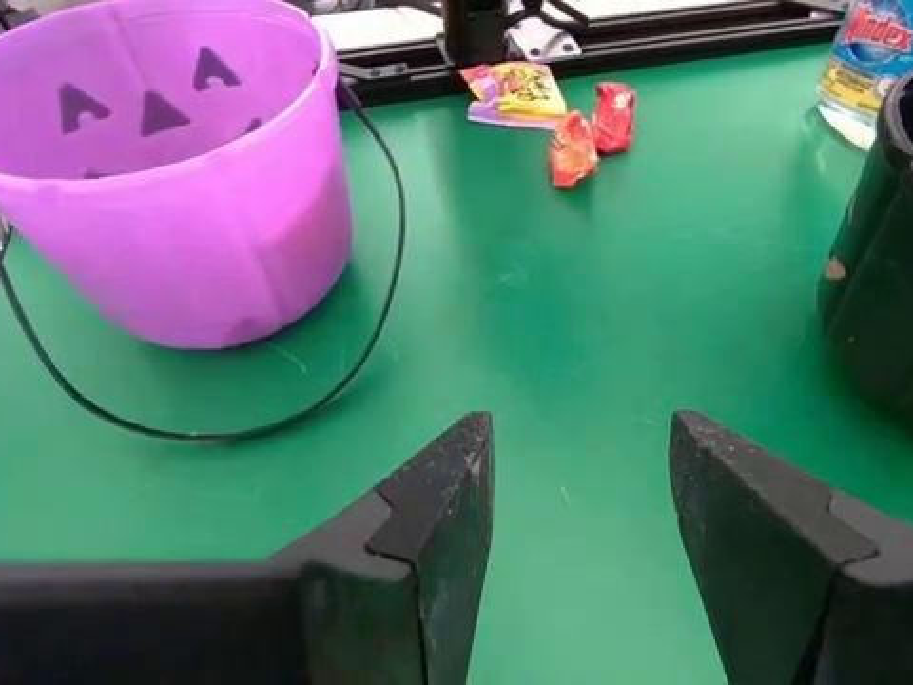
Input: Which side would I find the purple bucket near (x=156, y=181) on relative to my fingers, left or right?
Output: left
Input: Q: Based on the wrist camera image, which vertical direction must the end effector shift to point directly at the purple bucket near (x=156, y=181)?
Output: up
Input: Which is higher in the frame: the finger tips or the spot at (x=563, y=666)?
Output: the finger tips
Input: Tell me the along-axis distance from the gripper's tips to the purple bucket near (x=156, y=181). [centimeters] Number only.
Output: 14.6
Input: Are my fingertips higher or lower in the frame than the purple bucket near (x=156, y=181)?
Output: lower
